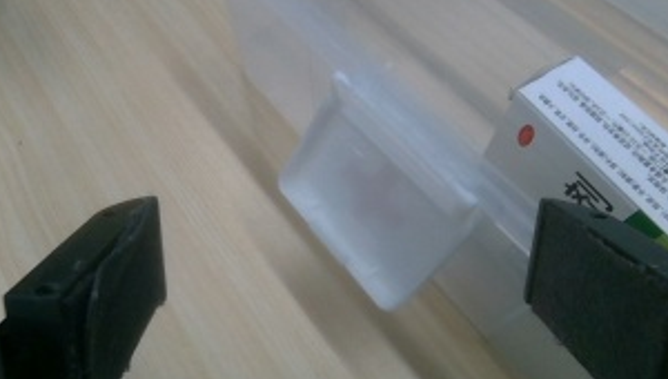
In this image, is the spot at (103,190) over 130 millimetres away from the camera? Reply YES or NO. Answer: YES
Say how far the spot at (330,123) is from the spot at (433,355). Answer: Around 114 millimetres
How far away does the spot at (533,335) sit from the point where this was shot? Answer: Around 188 millimetres
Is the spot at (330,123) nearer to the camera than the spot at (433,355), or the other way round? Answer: The spot at (330,123)
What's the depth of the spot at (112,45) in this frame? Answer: Around 294 millimetres
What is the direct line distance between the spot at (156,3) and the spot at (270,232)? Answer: Around 181 millimetres
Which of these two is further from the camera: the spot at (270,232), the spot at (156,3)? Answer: The spot at (156,3)
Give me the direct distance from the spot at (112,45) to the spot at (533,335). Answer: Around 280 millimetres
